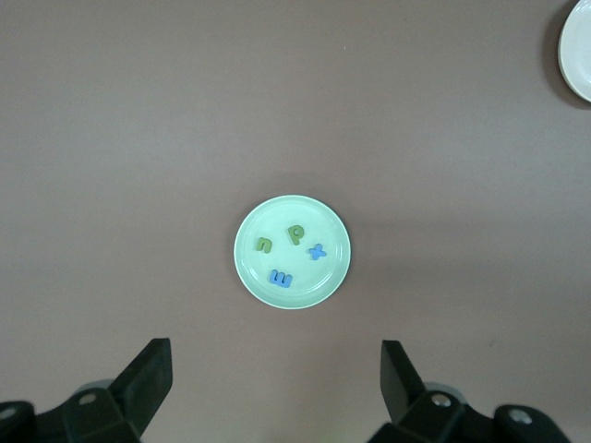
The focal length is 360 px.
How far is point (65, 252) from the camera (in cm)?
62.9
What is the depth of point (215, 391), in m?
0.671
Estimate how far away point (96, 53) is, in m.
0.587
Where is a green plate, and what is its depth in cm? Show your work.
Position in the image: (292, 246)
Edges: (234, 251), (350, 251)
Size in pixels = 350 - 234 = 116 px
Real size ≈ 20.0 cm
Distance = focal length * real size / size in pixels = 360 * 20.0 / 116 = 62.1 cm
